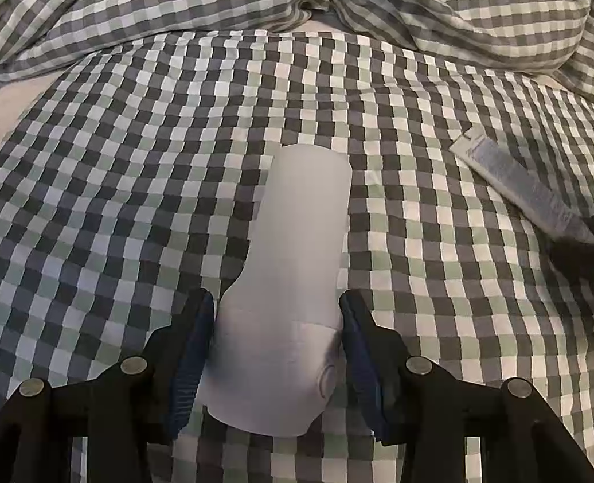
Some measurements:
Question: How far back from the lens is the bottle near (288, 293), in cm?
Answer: 10.6 cm

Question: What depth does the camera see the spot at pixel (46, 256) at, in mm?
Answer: 138 mm

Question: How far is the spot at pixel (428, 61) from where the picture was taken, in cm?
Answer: 23.1 cm

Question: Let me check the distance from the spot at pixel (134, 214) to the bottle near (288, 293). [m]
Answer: 0.098 m

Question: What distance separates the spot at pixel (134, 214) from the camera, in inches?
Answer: 6.3 in

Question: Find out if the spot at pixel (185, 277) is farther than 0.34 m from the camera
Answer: no

